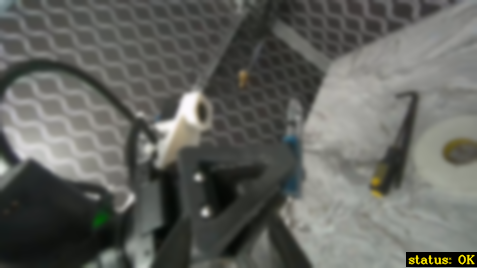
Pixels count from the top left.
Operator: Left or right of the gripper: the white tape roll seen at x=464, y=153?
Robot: Right
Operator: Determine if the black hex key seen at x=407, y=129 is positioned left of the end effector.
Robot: No
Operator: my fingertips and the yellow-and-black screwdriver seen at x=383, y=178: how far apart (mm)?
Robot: 389mm
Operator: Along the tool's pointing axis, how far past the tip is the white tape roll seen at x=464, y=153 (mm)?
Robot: 175mm
